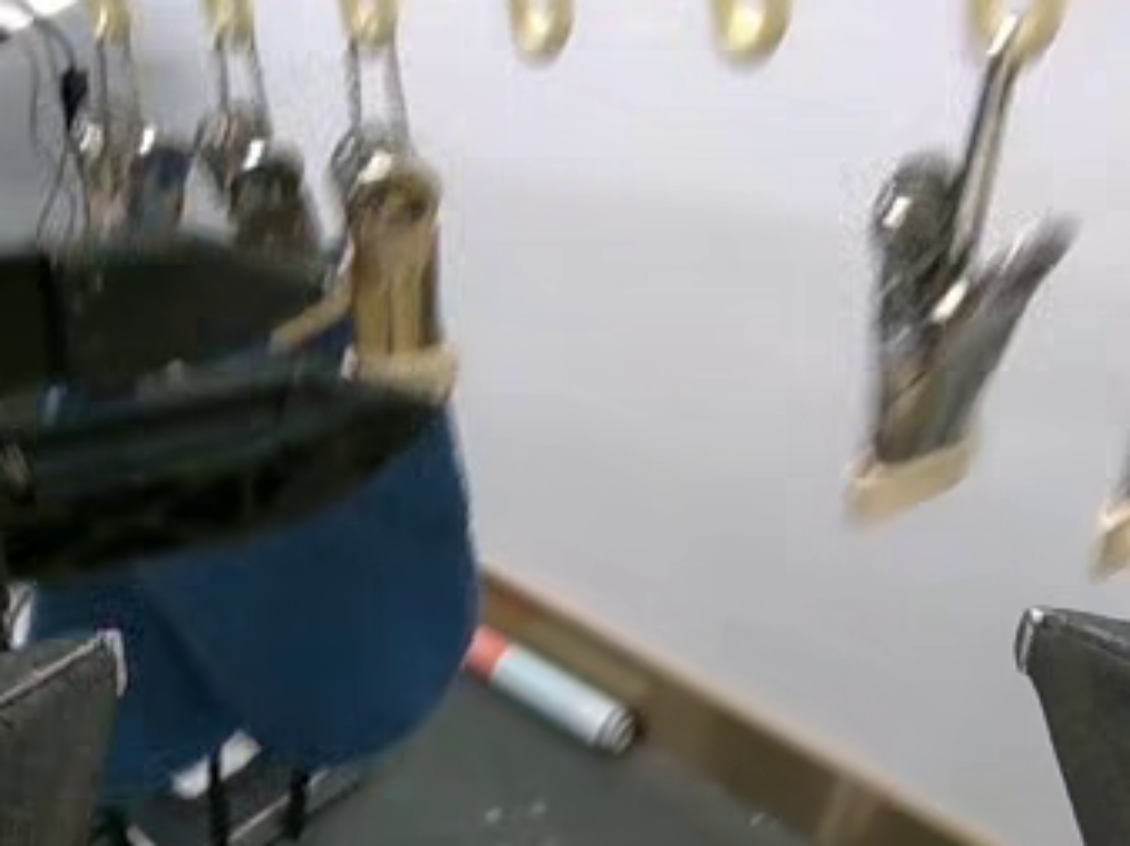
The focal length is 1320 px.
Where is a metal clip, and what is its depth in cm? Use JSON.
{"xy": [951, 312], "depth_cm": 15.6}
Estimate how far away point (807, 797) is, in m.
1.129
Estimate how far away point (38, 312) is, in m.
0.215
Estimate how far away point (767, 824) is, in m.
1.157
